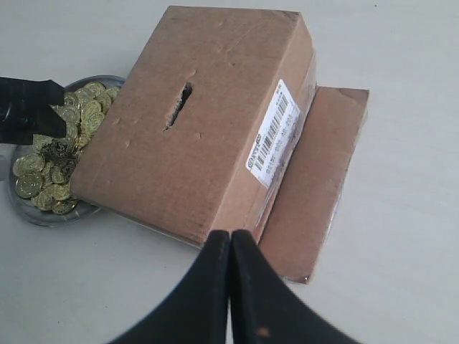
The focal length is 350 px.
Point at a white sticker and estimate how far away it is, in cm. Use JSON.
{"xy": [276, 129], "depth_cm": 27.6}
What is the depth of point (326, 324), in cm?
6.8
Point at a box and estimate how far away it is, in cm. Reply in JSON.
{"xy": [188, 153], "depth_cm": 25.6}
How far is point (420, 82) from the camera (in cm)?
34.1
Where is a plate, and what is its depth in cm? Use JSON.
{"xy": [46, 218], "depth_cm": 39.9}
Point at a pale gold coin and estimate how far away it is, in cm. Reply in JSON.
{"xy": [29, 183], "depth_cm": 43.0}
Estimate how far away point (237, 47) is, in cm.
28.5
